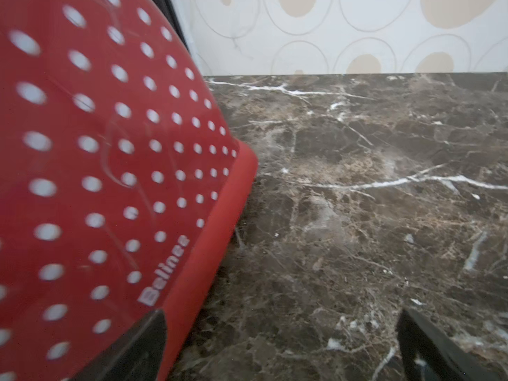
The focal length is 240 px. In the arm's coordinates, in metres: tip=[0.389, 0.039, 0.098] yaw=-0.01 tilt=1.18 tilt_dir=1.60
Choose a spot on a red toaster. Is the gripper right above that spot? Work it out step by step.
Red toaster: at (76, 162)
Spot straight below the gripper: (294, 358)
Offset right in the picture ≈ -0.087 m
Offset up in the picture ≈ 0.052 m
Picture right, in the arm's axes = (cos(yaw), sin(yaw)) = (cos(-0.01), sin(-0.01)) = (1.000, -0.010)
Picture up, in the arm's axes = (-sin(yaw), cos(yaw)) = (0.010, 1.000)
Move = offset right · picture right + offset up · picture up = -0.087 · (1.000, -0.010) + 0.052 · (0.010, 1.000) = (-0.086, 0.053) m
New position = tip + move = (0.389, 0.039) + (-0.086, 0.053) = (0.303, 0.092) m
Length of the move = √((-0.086)² + 0.053²) = 0.101 m
Lined up (within 0.02 m)? 0.101 ≥ 0.02, so no
